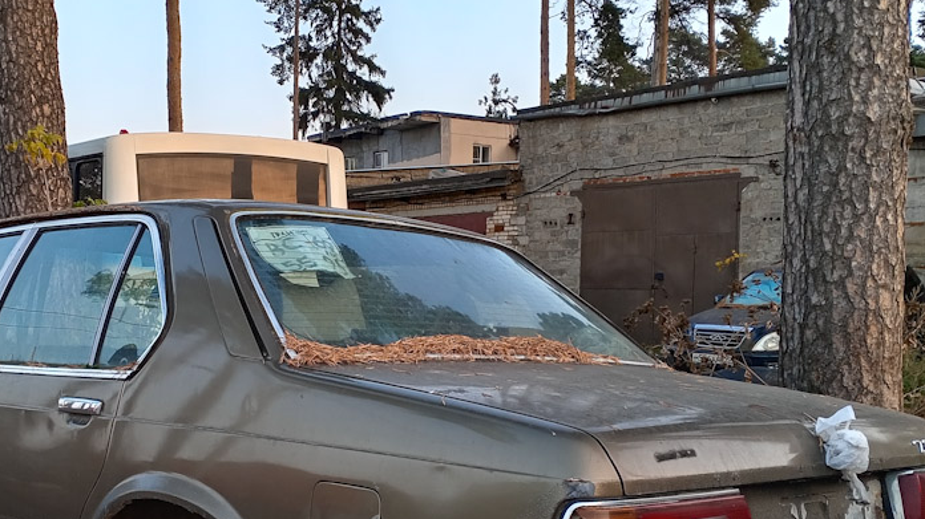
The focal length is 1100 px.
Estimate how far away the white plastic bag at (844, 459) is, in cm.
260.5
